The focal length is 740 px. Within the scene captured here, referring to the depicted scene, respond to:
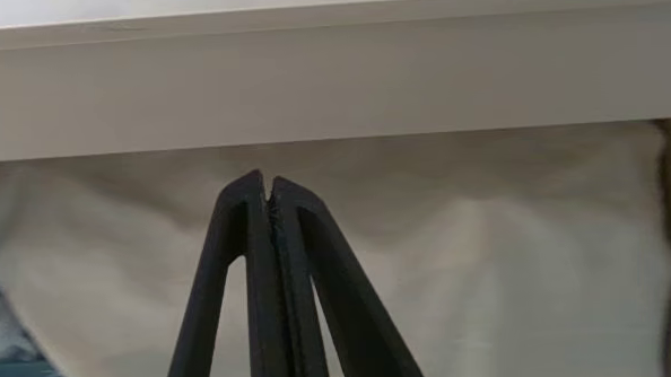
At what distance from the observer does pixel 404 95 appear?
50.2 cm

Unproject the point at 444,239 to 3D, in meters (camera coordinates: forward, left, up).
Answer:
(0.733, -0.101, -0.050)

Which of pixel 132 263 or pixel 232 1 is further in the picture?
pixel 132 263

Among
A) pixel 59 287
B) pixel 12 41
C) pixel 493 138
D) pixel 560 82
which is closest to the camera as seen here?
pixel 12 41

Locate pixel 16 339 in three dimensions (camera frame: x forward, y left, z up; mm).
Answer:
(760, 353, -166)

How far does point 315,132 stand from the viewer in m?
0.51

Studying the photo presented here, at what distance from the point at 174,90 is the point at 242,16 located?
69 millimetres

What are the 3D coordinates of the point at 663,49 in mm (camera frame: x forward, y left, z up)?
(504, -200, 86)

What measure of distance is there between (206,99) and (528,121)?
220mm

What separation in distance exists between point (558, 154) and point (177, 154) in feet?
1.28

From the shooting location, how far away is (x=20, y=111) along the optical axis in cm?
46.7

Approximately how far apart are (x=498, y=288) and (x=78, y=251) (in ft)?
1.39

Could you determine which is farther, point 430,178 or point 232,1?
point 430,178

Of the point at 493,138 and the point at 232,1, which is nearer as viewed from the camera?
the point at 232,1

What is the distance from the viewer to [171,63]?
18.06 inches

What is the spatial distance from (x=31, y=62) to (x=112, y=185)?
1.082 ft

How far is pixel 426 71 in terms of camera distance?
49.1 cm

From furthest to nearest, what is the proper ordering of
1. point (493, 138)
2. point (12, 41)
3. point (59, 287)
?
point (493, 138)
point (59, 287)
point (12, 41)

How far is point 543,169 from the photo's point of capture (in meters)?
0.78

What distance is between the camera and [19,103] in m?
0.46

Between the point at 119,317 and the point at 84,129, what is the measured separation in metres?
0.31

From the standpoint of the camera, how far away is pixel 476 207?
2.401ft

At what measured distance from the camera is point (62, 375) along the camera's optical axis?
2.357 ft
